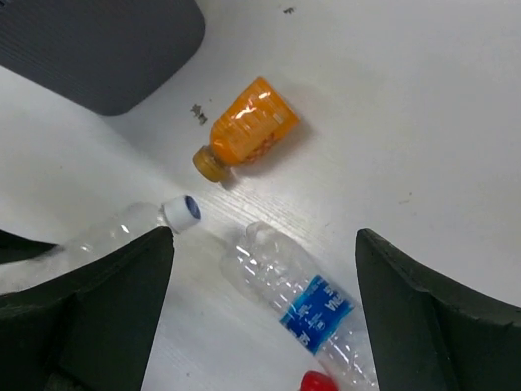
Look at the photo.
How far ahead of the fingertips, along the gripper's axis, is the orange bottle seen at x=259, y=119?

8.7 in

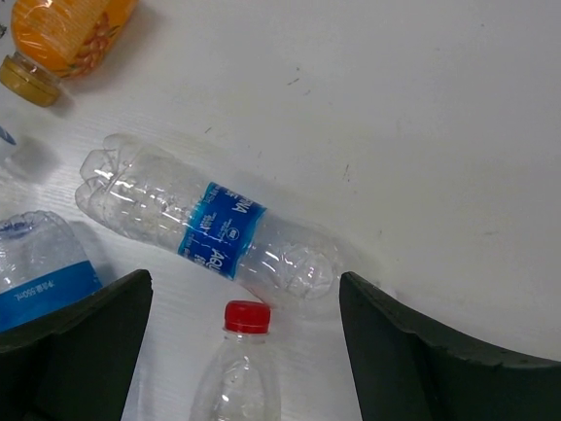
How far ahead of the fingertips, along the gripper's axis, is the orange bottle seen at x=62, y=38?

7.6 in

